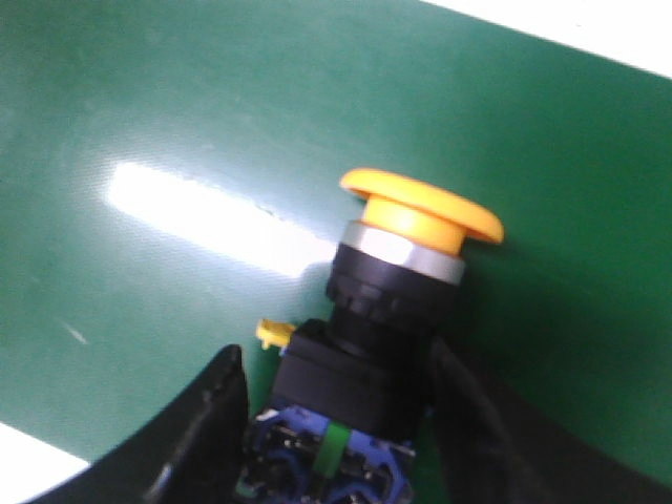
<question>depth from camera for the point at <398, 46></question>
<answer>5.6 in</answer>
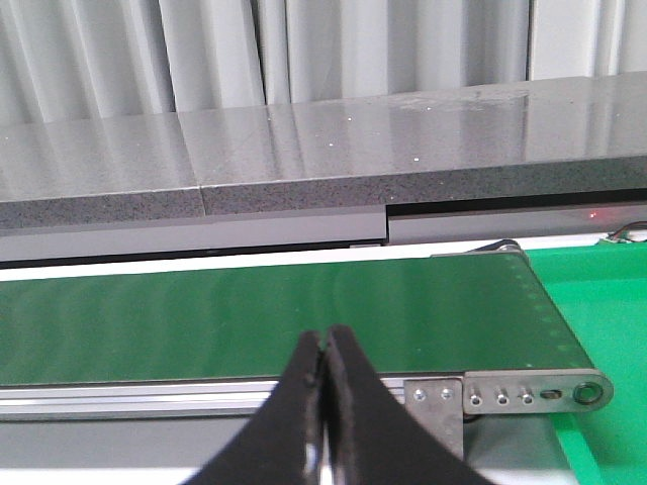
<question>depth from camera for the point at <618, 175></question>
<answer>21.9 in</answer>
